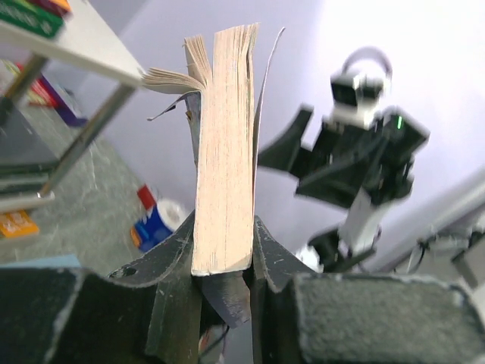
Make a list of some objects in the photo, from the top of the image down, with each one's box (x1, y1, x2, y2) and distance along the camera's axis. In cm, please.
white table: [0, 0, 143, 213]; 35.5 cm
green box: [0, 0, 64, 39]; 24.7 cm
red box: [137, 184, 157, 210]; 84.5 cm
orange package: [0, 211, 39, 238]; 48.4 cm
light blue box: [0, 254, 81, 268]; 54.5 cm

